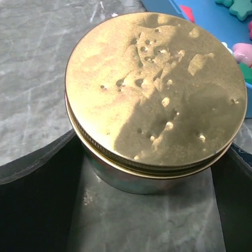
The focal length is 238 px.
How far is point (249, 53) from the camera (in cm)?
19.0
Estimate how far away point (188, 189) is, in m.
0.149
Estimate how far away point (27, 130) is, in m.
0.152
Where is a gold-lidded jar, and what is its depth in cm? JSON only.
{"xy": [154, 91], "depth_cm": 10.1}
